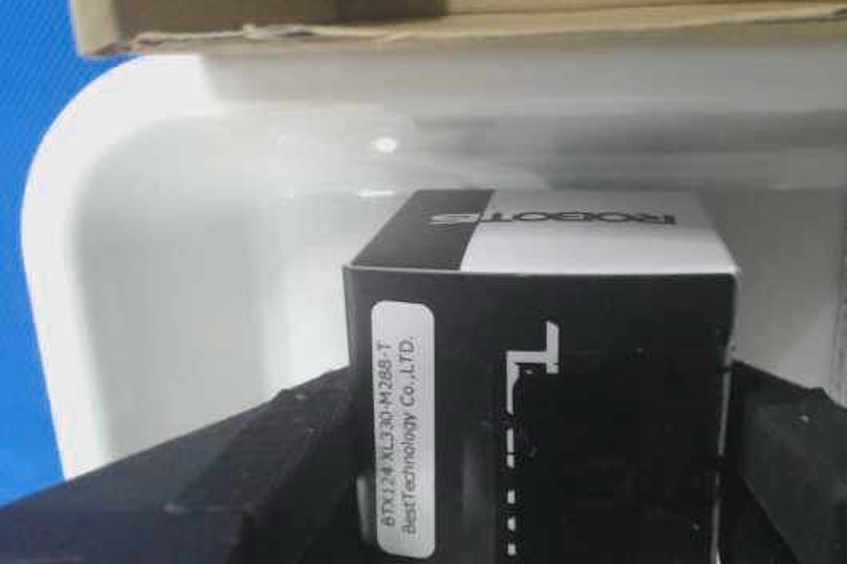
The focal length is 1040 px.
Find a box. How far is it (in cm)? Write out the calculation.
Position in the image: (540, 333)
Endpoints: (363, 435), (719, 435)
Apparent size = 719 - 363 = 356 px
Actual size ≈ 4.5 cm
Distance = focal length × actual size / apparent size = 1040 × 4.5 / 356 = 13.1 cm
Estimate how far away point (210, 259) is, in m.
0.19
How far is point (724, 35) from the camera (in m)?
0.14
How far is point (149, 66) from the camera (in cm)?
15.1
